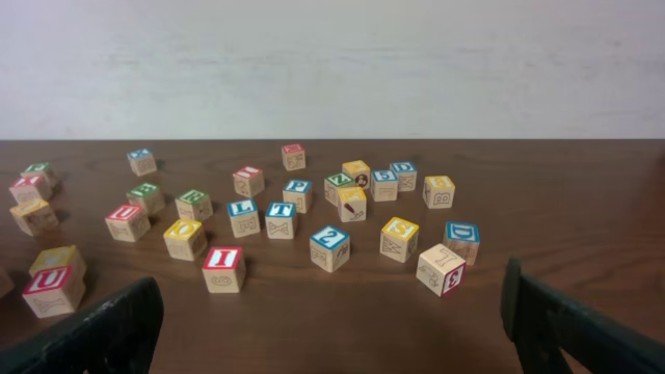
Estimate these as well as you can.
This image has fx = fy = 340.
A grasp on the yellow-faced cube at (398, 244) requires a jaw opening of about 0.038 meters.
